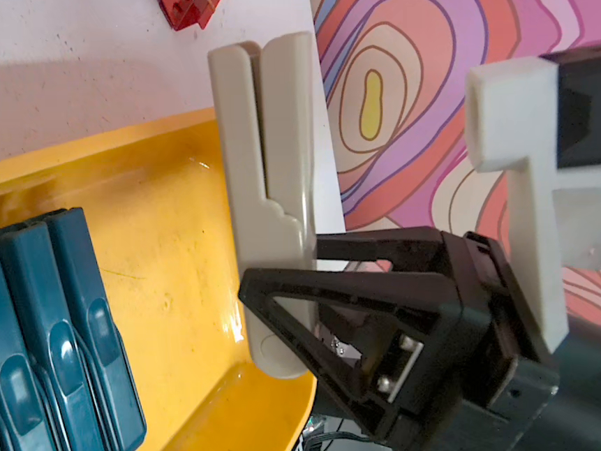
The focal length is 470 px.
What's the straight distance from point (x=243, y=127) over to point (x=556, y=138)? (Unit: centimetres) Roughly is fine. Return JSON.
=> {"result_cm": 10}
Find the depth of point (x=516, y=267). (Unit: centimetres) Roughly is fine. Return JSON.
=> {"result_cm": 20}
I want to know how far point (x=300, y=368) is from point (x=516, y=217). (Unit: centimetres) Roughly is fine. Return JSON.
=> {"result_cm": 10}
Let me know the depth of point (x=243, y=127). (Unit: centimetres) Roughly is fine. Return JSON.
=> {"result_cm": 19}
Would you say point (x=22, y=231) or point (x=300, y=368) is farther from the camera? Return JSON.
=> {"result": "point (x=300, y=368)"}
Tell me if point (x=440, y=72) is beyond 100 centimetres from the camera. Return JSON.
=> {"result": false}
How far off is point (x=516, y=217) from whoever took this picture? (Unit: centimetres) Roughly is fine. Return JSON.
=> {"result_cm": 20}
How much distance lies between point (x=22, y=231) and point (x=440, y=72), point to point? (Unit: centimetres) Roughly is fine. Return JSON.
=> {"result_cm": 64}
